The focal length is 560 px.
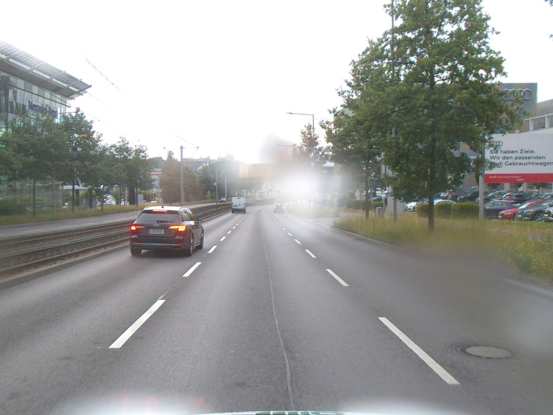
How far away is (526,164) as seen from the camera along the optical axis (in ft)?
138

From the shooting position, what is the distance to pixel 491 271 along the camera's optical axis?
40.2 ft

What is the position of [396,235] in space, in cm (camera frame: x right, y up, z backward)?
(484, -107, -2248)

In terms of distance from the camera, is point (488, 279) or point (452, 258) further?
point (452, 258)

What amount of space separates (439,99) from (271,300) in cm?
1320

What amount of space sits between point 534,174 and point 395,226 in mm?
20574

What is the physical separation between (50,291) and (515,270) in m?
9.13

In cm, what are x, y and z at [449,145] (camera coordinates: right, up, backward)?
(618, 213, -2004)

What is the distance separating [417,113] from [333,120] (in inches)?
589

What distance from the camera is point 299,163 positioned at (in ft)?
232

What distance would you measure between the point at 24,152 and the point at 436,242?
4642cm

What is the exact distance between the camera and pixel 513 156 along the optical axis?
41852mm

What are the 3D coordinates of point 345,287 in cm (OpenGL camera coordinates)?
(129, -143, -1051)

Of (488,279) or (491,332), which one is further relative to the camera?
(488,279)

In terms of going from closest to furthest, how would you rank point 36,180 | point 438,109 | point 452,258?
1. point 452,258
2. point 438,109
3. point 36,180

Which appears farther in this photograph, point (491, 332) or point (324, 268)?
point (324, 268)

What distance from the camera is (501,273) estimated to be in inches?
467

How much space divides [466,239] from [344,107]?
16.9m

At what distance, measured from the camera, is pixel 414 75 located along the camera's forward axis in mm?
20671

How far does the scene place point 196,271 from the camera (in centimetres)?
1292

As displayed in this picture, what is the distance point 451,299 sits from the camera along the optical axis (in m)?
9.35

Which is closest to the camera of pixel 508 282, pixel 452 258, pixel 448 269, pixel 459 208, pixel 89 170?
pixel 508 282

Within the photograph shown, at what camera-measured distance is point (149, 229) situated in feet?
48.6
